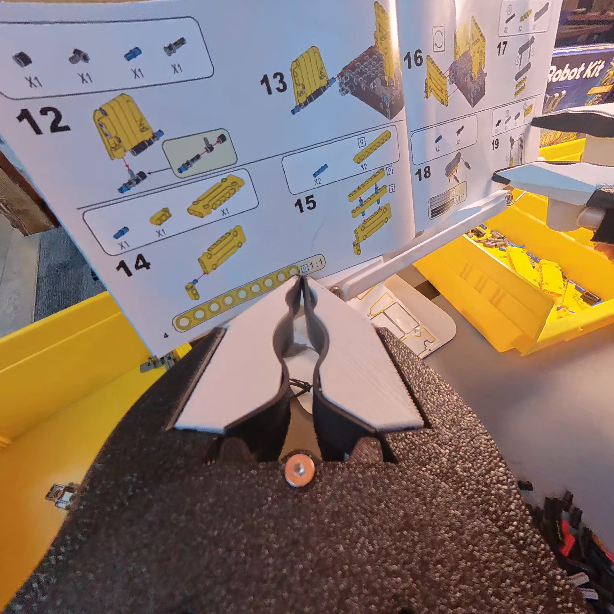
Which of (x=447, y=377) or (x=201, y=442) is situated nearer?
(x=201, y=442)

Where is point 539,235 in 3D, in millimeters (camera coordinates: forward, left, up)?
(397, -358, 110)

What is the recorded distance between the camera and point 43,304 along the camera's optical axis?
51.73 inches

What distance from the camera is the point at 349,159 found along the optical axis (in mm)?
138

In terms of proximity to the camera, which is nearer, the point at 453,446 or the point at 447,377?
the point at 453,446

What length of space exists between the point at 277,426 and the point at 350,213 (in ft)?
0.390

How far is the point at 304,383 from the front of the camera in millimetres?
275

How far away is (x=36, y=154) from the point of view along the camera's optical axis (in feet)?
0.292

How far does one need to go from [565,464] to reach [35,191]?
261.1cm

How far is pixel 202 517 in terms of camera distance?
4.5cm

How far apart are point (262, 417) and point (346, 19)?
0.561 feet

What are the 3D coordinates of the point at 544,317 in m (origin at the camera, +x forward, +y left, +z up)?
(0.238, -0.219, -0.010)

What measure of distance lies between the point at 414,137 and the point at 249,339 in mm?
160

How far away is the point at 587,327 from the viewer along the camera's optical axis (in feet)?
0.909

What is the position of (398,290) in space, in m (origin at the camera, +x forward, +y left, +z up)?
(0.374, -0.133, 0.023)

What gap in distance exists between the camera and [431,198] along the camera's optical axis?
179 millimetres

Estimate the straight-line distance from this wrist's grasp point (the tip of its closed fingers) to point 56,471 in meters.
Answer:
0.296

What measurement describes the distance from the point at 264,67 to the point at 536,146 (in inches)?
10.08

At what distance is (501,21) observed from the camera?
169mm

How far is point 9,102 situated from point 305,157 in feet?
0.347

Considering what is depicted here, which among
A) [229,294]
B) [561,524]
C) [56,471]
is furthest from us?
[56,471]

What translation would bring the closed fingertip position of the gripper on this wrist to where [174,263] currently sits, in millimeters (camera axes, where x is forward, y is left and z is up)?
(-36, 60, 5)

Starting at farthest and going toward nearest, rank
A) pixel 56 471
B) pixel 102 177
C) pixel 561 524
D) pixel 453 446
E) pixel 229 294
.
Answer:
pixel 56 471
pixel 561 524
pixel 229 294
pixel 102 177
pixel 453 446

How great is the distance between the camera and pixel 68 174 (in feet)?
0.308

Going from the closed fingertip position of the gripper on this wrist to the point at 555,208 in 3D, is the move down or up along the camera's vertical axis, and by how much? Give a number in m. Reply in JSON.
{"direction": "up", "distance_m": 0.065}

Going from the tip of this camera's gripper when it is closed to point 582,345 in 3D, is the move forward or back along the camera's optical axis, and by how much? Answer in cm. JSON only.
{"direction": "forward", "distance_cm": 15.8}
